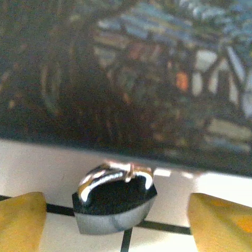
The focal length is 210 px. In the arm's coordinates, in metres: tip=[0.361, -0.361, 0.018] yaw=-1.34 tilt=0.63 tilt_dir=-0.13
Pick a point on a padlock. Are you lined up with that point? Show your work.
Padlock: at (111, 215)
Spot straight below the gripper: (116, 202)
Gap right in the image ~ -0.005 m
Gap up in the image ~ -0.002 m
Image right, in the arm's axes = (cos(yaw), sin(yaw)) = (cos(-1.34), sin(-1.34)) = (0.229, -0.973)
Image up, in the arm's axes = (-sin(yaw), cos(yaw)) = (0.973, 0.229)
Move = gap right * image right + gap up * image up = -0.005 * (0.229, -0.973) + (-0.002) * (0.973, 0.229) = (-0.003, 0.004) m
New position = tip + move = (0.361, -0.361) + (-0.003, 0.004) = (0.358, -0.357) m
Distance to move = sqrt((-0.003)**2 + 0.004**2) = 0.005 m
Lined up (within 0.02 m)? 0.005 < 0.02, so yes
